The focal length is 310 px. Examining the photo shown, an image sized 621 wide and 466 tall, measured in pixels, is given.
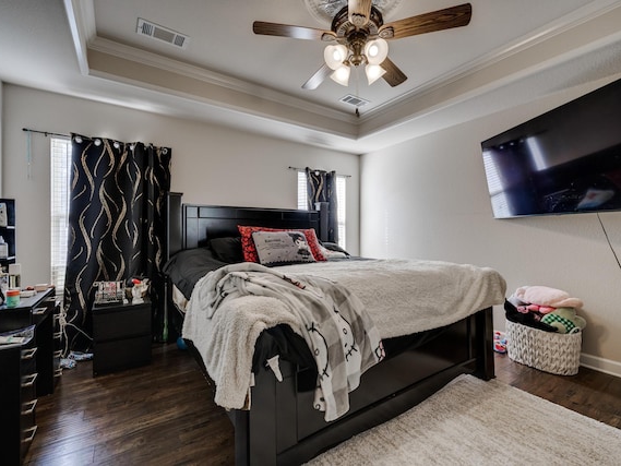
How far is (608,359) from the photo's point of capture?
8.03ft

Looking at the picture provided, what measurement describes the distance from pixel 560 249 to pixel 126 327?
3815 millimetres

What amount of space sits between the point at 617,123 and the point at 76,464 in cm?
373

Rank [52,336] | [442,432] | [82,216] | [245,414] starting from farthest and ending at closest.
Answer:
[82,216] → [52,336] → [442,432] → [245,414]

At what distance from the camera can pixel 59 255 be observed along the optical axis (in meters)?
2.89

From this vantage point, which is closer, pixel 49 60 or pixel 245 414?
pixel 245 414

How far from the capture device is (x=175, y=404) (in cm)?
202

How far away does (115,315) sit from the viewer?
248 cm

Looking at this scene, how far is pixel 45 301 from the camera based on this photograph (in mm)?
2077

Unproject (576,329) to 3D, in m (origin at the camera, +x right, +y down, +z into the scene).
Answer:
(2.13, 0.77, 2.41)

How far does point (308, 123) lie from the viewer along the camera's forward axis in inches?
142

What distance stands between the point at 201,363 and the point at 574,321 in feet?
9.38

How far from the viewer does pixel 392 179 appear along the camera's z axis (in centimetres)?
438

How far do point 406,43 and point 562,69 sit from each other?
1222 mm

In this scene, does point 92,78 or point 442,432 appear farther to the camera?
point 92,78

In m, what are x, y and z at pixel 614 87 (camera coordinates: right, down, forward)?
(2.04, -0.97, 2.01)

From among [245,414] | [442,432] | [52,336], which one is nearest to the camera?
[245,414]

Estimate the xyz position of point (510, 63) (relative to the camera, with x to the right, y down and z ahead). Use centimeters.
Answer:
(167, -141, 253)

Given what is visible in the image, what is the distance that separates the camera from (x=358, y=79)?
302cm

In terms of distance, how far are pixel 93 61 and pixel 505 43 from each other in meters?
3.30

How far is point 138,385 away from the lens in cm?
227

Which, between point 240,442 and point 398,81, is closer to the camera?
point 240,442

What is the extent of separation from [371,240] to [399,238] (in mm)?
576
